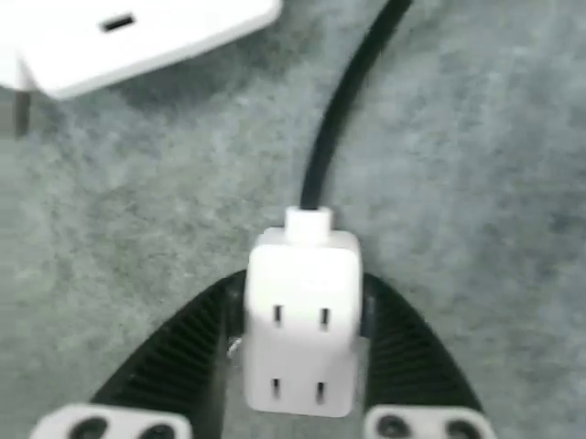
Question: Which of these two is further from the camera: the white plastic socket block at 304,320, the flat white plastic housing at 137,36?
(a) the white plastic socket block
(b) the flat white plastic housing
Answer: a

